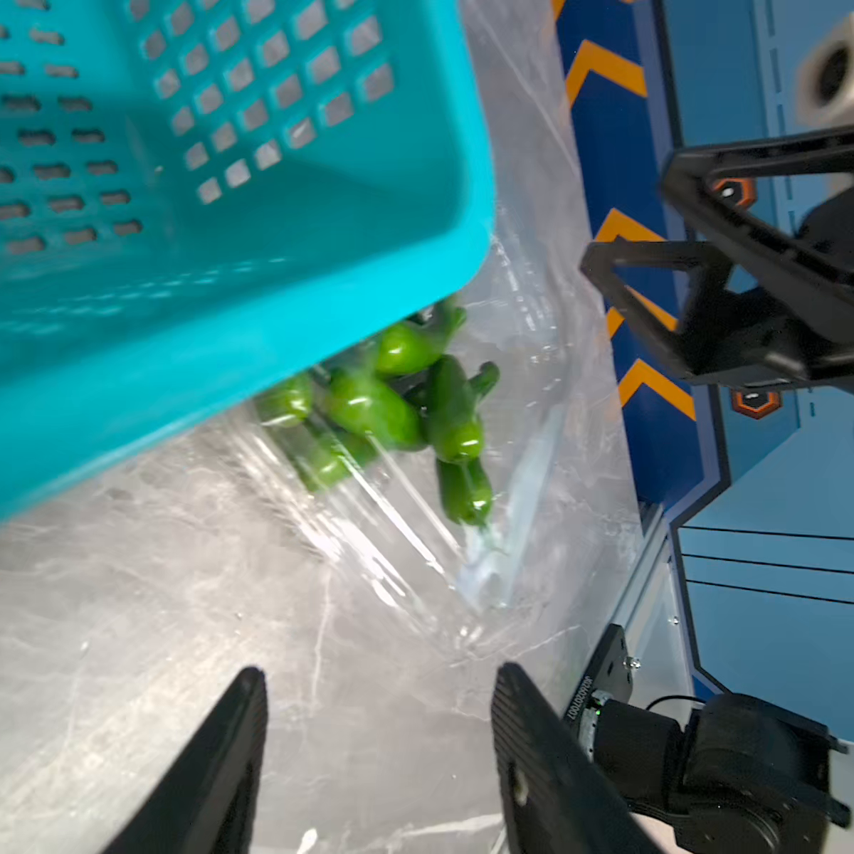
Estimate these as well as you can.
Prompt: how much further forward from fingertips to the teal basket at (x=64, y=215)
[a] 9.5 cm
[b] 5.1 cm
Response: a

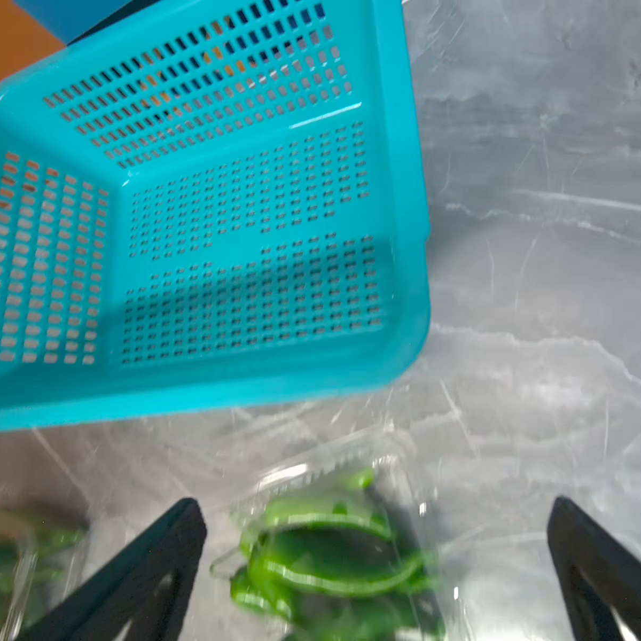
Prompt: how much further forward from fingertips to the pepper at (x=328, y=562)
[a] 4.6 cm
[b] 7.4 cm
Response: b

